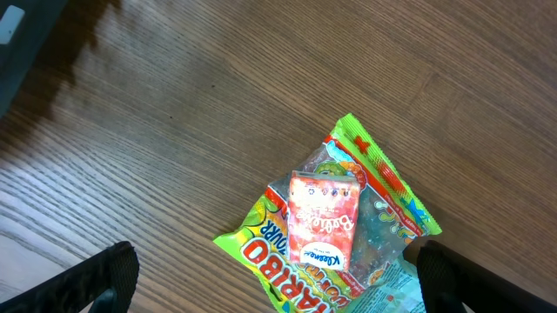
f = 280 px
The pink tissue pack at column 324, row 218 vs the surface at column 269, row 159: is the first one nearer the camera? True or false?
True.
How far back from the lens is the surface at column 85, row 243? No need to be exact.
10 in.
At what distance from the camera does the green Haribo bag at column 383, row 216 appear? No need to be exact.
9 in.
what depth is the surface at column 161, row 245 at
No need to be exact.
10 in.
